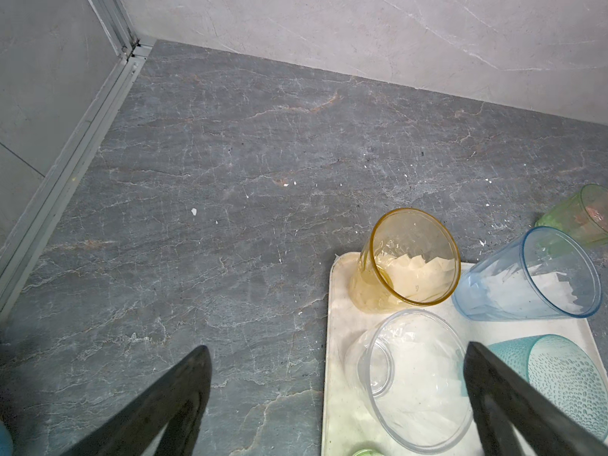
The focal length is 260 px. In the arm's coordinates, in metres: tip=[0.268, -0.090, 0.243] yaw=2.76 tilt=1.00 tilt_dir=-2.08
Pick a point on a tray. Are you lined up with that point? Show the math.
Tray: at (353, 431)
Spot straight below the gripper: (298, 370)
Offset right in the picture ≈ 0.062 m
Offset up in the picture ≈ -0.054 m
Picture right, in the arm's axes = (cos(yaw), sin(yaw)) = (cos(2.76), sin(2.76)) = (-0.928, 0.372)
Picture up, in the arm's axes = (-sin(yaw), cos(yaw)) = (-0.372, -0.928)
Move = offset right * picture right + offset up * picture up = 0.062 * (-0.928, 0.372) + (-0.054) * (-0.372, -0.928) = (-0.037, 0.073) m
Goal = tip + move = (0.268, -0.090) + (-0.037, 0.073) = (0.231, -0.017) m
Length of the move = sqrt((-0.037)^2 + 0.073^2) = 0.082 m
Lined up (within 0.02 m)? 0.082 >= 0.02, so no
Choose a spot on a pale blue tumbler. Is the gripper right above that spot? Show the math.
Pale blue tumbler: at (556, 288)
Spot straight below the gripper: (298, 370)
Offset right in the picture ≈ 0.263 m
Offset up in the picture ≈ 0.072 m
Picture right, in the arm's axes = (cos(yaw), sin(yaw)) = (cos(2.76), sin(2.76)) = (-0.928, 0.372)
Picture up, in the arm's axes = (-sin(yaw), cos(yaw)) = (-0.372, -0.928)
Move = offset right * picture right + offset up * picture up = 0.263 * (-0.928, 0.372) + 0.072 * (-0.372, -0.928) = (-0.271, 0.031) m
Goal = tip + move = (0.268, -0.090) + (-0.271, 0.031) = (-0.003, -0.059) m
Length of the move = sqrt((-0.271)^2 + 0.031^2) = 0.273 m
Lined up (within 0.02 m)? 0.273 >= 0.02, so no
